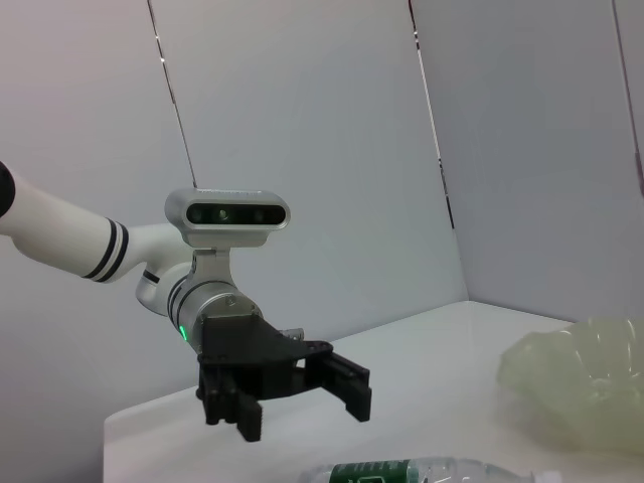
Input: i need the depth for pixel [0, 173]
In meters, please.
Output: 0.474
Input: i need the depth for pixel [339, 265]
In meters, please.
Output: 0.974
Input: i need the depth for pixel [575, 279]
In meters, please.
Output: 0.785
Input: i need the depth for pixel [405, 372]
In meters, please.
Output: 0.757
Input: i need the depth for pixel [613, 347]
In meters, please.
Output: 0.603
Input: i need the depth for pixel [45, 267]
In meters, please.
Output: 0.836
